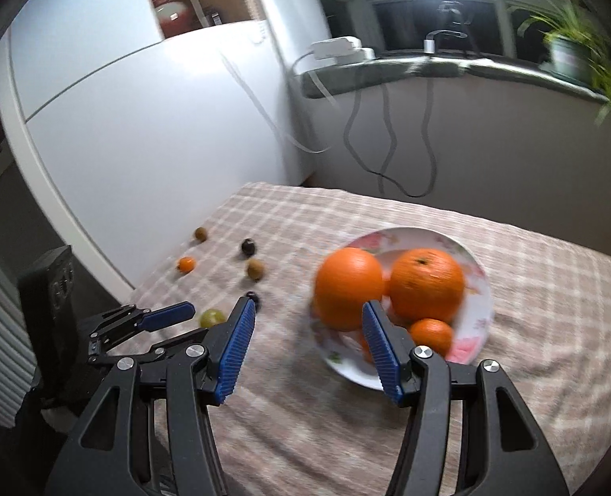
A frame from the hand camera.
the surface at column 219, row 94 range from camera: 443 mm.
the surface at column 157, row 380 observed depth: 62 mm.
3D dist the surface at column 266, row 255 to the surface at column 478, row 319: 278 mm.
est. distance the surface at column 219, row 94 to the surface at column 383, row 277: 511 mm.
